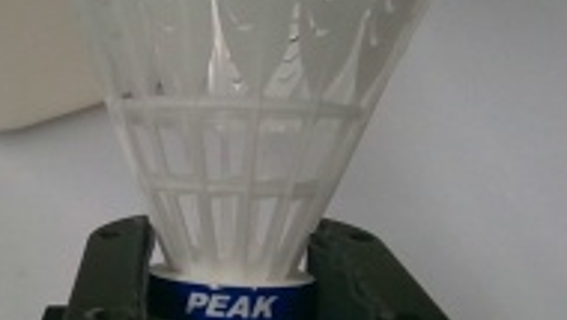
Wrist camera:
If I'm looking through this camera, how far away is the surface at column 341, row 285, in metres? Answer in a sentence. The camera sees the surface at column 341, row 285 at a depth of 0.079 m.
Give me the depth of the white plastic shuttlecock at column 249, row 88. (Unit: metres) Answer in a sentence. The white plastic shuttlecock at column 249, row 88 sits 0.067 m from the camera.
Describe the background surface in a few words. A plain, pale grey-white surface
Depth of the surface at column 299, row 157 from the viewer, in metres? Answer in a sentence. Looking through the camera, the surface at column 299, row 157 is about 0.072 m away.
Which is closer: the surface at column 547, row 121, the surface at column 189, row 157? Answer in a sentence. Between the surface at column 189, row 157 and the surface at column 547, row 121, the nearer to the camera turns out to be the surface at column 189, row 157.
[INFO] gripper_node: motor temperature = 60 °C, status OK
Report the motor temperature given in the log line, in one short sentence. The motor temperature is 60 °C.
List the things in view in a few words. Shuttlecock, dark gripper jaws, beige object at the corner
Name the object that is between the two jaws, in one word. Shuttlecock
